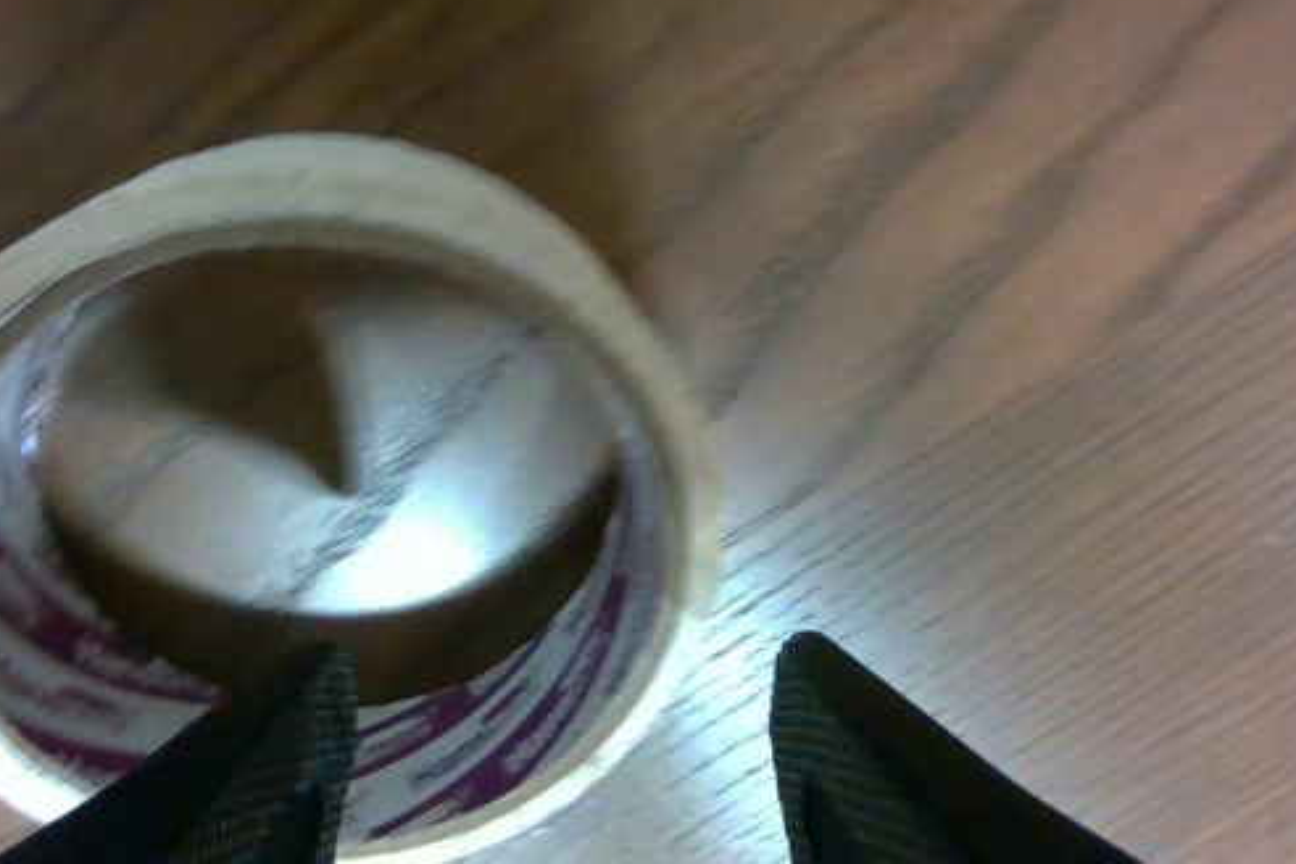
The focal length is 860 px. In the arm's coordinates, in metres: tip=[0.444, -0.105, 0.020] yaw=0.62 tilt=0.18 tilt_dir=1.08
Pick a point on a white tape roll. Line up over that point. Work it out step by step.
White tape roll: pixel (46, 704)
Spot straight below the gripper: (526, 556)
Offset right in the image: about -0.061 m
Offset up in the image: about -0.006 m
Image right, in the arm's axes = (cos(yaw), sin(yaw)) = (cos(0.62), sin(0.62)) = (0.814, 0.581)
Image up, in the arm's axes = (-sin(yaw), cos(yaw)) = (-0.581, 0.814)
Move = offset right * image right + offset up * image up = -0.061 * (0.814, 0.581) + (-0.006) * (-0.581, 0.814) = (-0.046, -0.040) m
Goal = tip + move = (0.444, -0.105) + (-0.046, -0.040) = (0.398, -0.145) m
Distance to move = sqrt((-0.046)^2 + (-0.040)^2) = 0.061 m
Already lined up (within 0.02 m)? 0.061 >= 0.02, so no
